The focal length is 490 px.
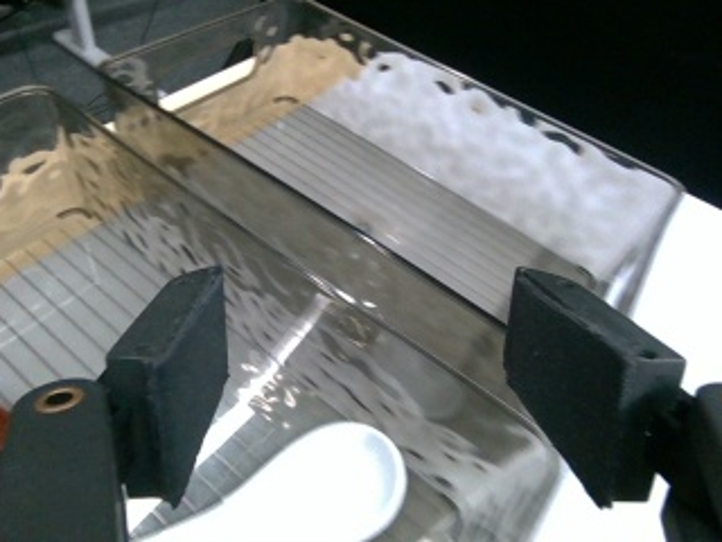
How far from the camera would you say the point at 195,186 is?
0.232m

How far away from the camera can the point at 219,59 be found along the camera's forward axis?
0.978ft

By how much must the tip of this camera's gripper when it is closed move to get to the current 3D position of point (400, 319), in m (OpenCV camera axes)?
(0.014, 0.012, 0.084)

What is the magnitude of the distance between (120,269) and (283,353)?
9.8cm

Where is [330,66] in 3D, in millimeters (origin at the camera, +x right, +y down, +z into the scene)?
(-22, -141, 337)

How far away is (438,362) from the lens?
0.161 metres

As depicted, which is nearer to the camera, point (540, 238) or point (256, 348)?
point (256, 348)

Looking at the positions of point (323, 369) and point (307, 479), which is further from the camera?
point (323, 369)

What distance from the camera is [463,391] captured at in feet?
0.528

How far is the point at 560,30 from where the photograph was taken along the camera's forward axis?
504mm

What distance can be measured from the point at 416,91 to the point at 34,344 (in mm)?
254

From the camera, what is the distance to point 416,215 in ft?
1.038

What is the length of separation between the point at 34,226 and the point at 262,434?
0.536 ft

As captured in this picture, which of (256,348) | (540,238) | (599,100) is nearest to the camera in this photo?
(256,348)

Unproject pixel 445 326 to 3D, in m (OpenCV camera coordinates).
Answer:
(0.031, 0.021, 0.186)

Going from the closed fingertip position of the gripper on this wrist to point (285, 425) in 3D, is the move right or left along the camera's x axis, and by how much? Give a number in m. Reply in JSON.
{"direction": "left", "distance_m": 0.034}

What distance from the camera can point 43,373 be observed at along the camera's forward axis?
0.666 ft

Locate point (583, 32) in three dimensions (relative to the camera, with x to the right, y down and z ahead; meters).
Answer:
(0.217, -0.234, 0.496)

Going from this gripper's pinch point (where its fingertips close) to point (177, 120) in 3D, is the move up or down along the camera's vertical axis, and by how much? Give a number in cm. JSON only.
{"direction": "up", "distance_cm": 7.5}

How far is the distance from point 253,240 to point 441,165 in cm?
18.5

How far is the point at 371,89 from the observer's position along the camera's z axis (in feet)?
1.084

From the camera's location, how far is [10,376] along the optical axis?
200mm

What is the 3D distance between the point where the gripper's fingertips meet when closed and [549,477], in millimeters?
79

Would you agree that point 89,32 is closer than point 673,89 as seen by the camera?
No

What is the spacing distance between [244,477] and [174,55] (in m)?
0.224

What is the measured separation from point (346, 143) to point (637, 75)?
1.061ft

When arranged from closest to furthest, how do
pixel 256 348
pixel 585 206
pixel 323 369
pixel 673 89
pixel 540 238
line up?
pixel 323 369, pixel 256 348, pixel 585 206, pixel 540 238, pixel 673 89
